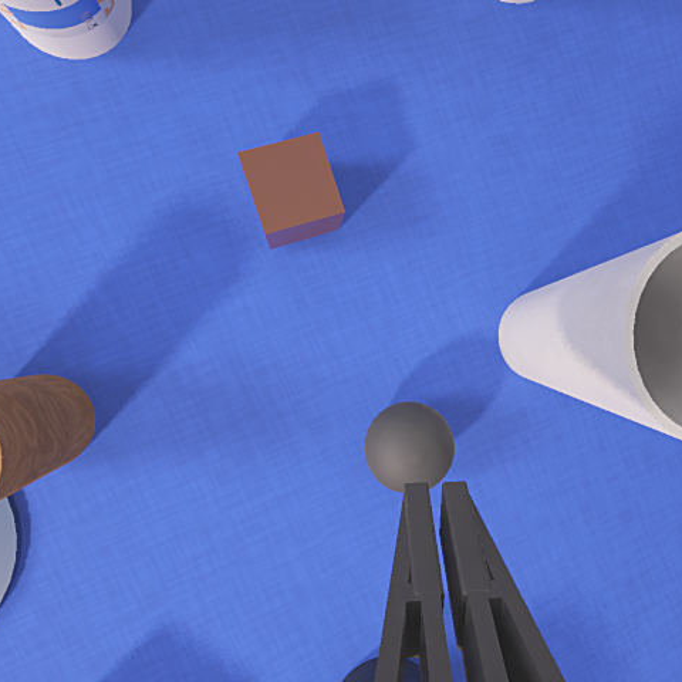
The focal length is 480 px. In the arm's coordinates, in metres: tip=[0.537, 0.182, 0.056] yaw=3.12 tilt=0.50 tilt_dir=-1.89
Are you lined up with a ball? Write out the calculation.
Ball: at (408, 446)
Spot straight below the gripper: (378, 437)
Gap right in the picture ≈ 0.010 m
Gap up in the picture ≈ -0.003 m
Picture right, in the arm's axes = (cos(yaw), sin(yaw)) = (cos(3.12), sin(3.12)) = (-1.000, 0.022)
Picture up, in the arm's axes = (-sin(yaw), cos(yaw)) = (-0.022, -1.000)
Move = gap right · picture right + gap up · picture up = 0.010 · (-1.000, 0.022) + (-0.003) · (-0.022, -1.000) = (-0.010, 0.003) m
Target = tip + move = (0.537, 0.182) + (-0.010, 0.003) = (0.527, 0.185) m
Length of the move = √((-0.010)² + 0.003²) = 0.010 m
Lined up (within 0.02 m)? 0.010 < 0.02, so yes
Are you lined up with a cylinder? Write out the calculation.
Cylinder: at (4, 439)
Spot straight below the gripper: (378, 437)
Gap right in the picture ≈ -0.119 m
Gap up in the picture ≈ 0.013 m
Picture right, in the arm's axes = (cos(yaw), sin(yaw)) = (cos(3.12), sin(3.12)) = (-1.000, 0.022)
Picture up, in the arm's axes = (-sin(yaw), cos(yaw)) = (-0.022, -1.000)
Move = gap right · picture right + gap up · picture up = -0.119 · (-1.000, 0.022) + 0.013 · (-0.022, -1.000) = (0.119, -0.016) m
Target = tip + move = (0.537, 0.182) + (0.119, -0.016) = (0.656, 0.166) m
Length of the move = √(0.119² + (-0.016)²) = 0.120 m
Lined up (within 0.02 m)? 0.120 ≥ 0.02, so no
